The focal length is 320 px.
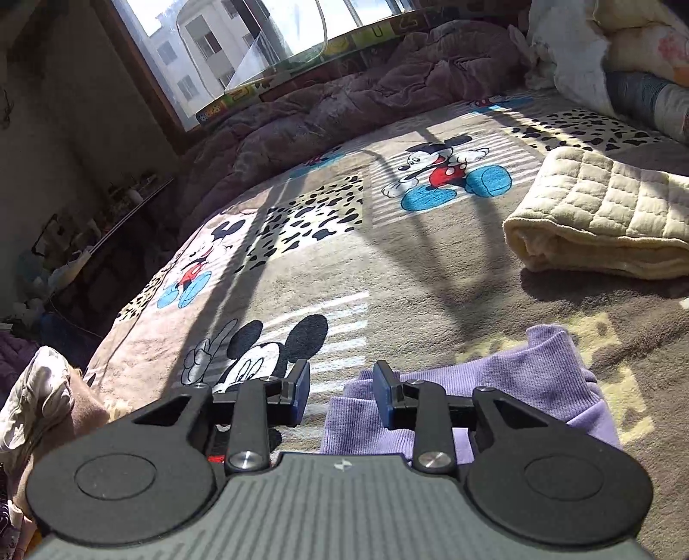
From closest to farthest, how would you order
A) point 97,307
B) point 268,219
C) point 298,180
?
point 268,219, point 298,180, point 97,307

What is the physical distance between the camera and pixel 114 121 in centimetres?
132.1

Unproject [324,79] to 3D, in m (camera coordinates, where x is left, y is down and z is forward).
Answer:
(0.072, -0.949, 1.216)

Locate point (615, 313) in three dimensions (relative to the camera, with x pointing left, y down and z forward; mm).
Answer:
(-228, 19, 193)

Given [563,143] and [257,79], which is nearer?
[563,143]

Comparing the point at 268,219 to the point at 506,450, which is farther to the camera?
the point at 268,219

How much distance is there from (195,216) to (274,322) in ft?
3.573

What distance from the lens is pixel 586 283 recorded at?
22.7 centimetres

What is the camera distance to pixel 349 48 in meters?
1.114

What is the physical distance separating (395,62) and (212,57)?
2.962 feet

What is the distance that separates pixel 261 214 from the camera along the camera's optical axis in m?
0.810

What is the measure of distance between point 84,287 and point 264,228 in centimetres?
100.4

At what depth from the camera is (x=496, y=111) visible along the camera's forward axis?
2.234 feet

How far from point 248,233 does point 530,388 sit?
0.691m

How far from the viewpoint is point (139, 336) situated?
589 millimetres

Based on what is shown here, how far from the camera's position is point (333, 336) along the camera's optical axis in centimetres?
32.9

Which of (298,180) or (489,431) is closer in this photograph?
(489,431)

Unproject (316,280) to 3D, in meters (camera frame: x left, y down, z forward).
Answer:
(0.031, -0.014, 0.427)

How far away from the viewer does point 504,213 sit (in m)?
0.356

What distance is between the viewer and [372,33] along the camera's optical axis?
1060 millimetres

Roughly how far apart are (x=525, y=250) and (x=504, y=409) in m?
0.243

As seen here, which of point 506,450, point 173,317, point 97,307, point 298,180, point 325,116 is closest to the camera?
point 506,450

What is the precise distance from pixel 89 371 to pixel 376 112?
1189 mm
